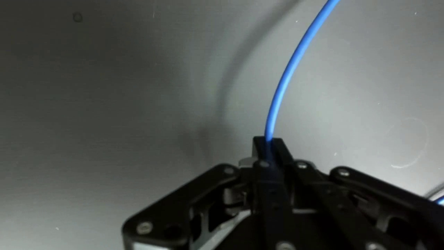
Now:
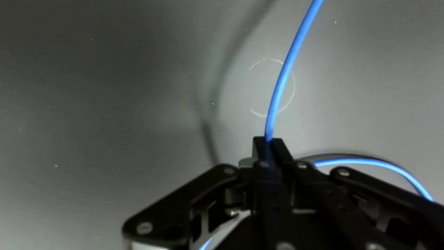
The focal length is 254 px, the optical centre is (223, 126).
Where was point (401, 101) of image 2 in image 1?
out of view
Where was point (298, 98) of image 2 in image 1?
[431, 143]
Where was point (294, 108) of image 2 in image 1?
[429, 152]
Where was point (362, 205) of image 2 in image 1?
on the gripper
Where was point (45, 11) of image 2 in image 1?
[209, 151]
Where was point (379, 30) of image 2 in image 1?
out of view
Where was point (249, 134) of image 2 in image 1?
hidden
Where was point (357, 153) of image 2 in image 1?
out of view
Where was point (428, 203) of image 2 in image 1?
on the gripper
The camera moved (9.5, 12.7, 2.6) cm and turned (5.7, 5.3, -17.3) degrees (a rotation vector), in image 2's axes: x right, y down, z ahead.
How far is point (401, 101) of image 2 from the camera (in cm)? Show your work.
Same point in image 1: out of view, so can't triangulate
Depth ≈ 25.8 cm
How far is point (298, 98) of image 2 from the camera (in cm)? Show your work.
Same point in image 1: (431, 143)
Lens distortion: small
With the camera's turn undone = (431, 143) rotated by (-5.7, -5.3, 17.3) degrees = (382, 222)
Disparity in y = 222 - 98 = 124 px
Pixels from centre = 222 - 126 = 96 px
Depth = (focal length · move down - pixels from centre · move ahead) / disparity = (254 · 12.7 - 96 · 2.6) / 124 = (3225.8 - 249.6) / 124 = 2976.2 / 124 = 24.0 cm
